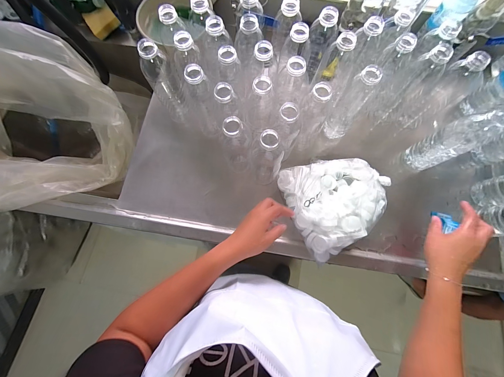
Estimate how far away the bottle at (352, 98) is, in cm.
48.7
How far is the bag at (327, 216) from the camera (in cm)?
51.0
